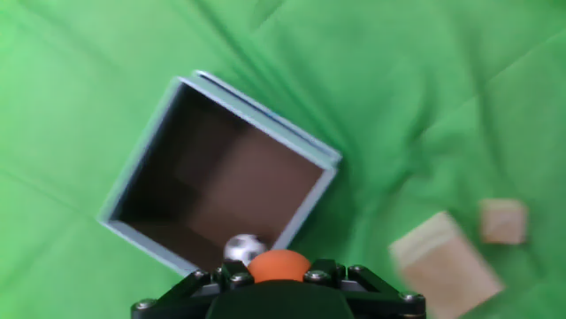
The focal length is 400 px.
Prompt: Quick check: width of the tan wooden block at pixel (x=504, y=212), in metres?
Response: 0.038m

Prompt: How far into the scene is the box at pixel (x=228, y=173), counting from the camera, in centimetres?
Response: 39.1cm

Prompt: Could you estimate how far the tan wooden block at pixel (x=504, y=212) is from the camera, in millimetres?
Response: 357mm

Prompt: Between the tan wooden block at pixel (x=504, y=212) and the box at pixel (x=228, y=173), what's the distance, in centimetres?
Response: 25.5cm

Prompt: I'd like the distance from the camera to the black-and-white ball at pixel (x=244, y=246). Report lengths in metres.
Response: 0.376m

